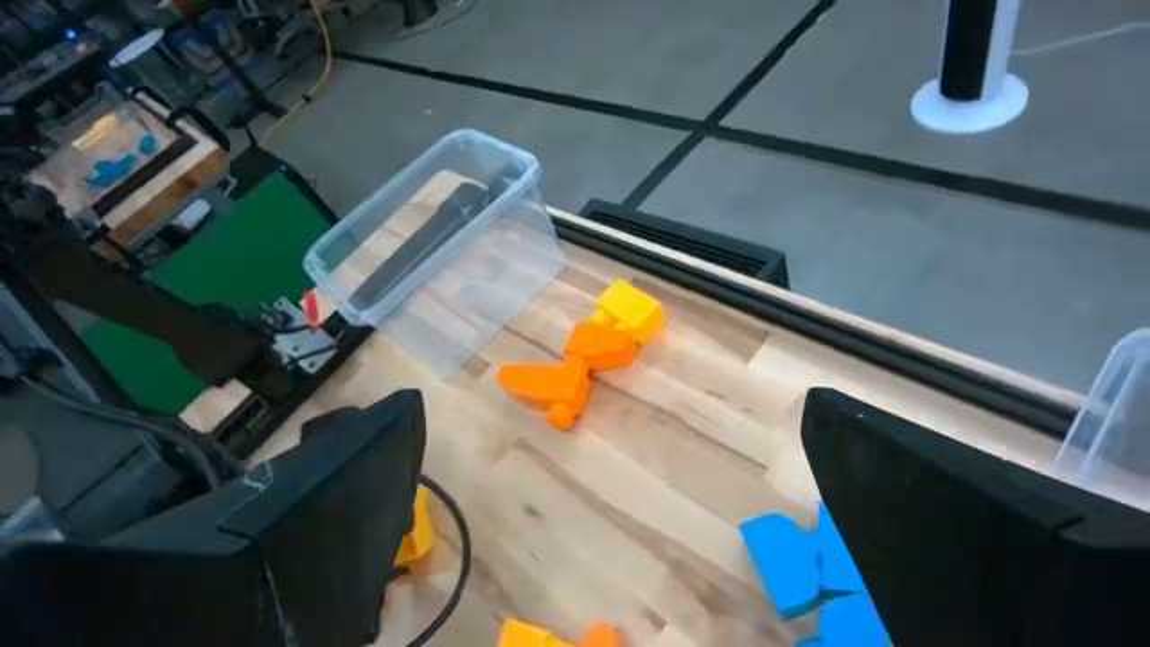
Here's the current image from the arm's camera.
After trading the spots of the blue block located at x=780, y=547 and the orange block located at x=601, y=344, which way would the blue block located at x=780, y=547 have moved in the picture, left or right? Left.
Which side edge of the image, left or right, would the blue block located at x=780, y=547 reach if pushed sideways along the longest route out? Left.
